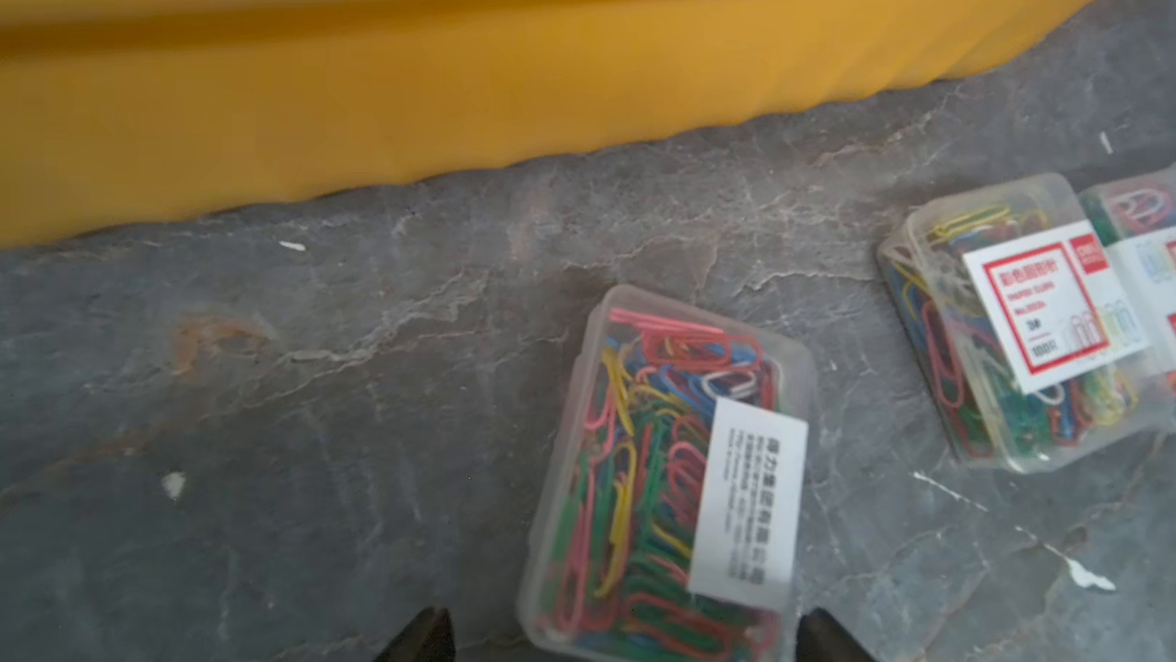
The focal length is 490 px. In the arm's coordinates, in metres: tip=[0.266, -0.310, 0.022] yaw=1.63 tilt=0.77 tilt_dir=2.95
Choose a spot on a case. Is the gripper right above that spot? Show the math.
Case: at (657, 487)
Spot straight below the gripper: (626, 624)
Gap right in the image: about 0.004 m
Gap up in the image: about 0.024 m
Image right, in the arm's axes = (cos(yaw), sin(yaw)) = (cos(1.63), sin(1.63)) = (-0.059, 0.998)
Image up, in the arm's axes = (-sin(yaw), cos(yaw)) = (-0.998, -0.059)
Move = gap right * image right + gap up * image up = 0.004 * (-0.059, 0.998) + 0.024 * (-0.998, -0.059) = (-0.024, 0.003) m
Goal = tip + move = (0.266, -0.310) + (-0.024, 0.003) = (0.242, -0.307) m
Length of the move = sqrt((-0.024)^2 + 0.003^2) = 0.024 m
Lined up (within 0.02 m)? 0.024 >= 0.02, so no
